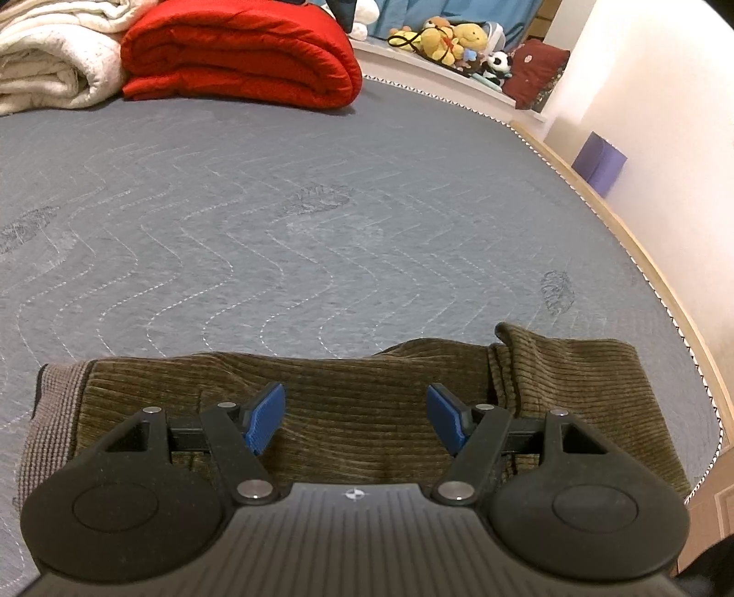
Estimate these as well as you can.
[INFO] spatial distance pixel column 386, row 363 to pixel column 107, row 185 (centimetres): 43.7
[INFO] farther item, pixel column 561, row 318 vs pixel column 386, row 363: pixel column 561, row 318
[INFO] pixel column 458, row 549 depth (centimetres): 4.5
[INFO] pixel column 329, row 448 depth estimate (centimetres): 22.1
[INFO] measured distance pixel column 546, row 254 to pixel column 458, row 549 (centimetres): 64.3
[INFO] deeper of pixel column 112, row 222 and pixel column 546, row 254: pixel column 546, row 254
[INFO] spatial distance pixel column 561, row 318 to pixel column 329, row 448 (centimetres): 41.1
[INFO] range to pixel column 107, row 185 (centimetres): 35.2
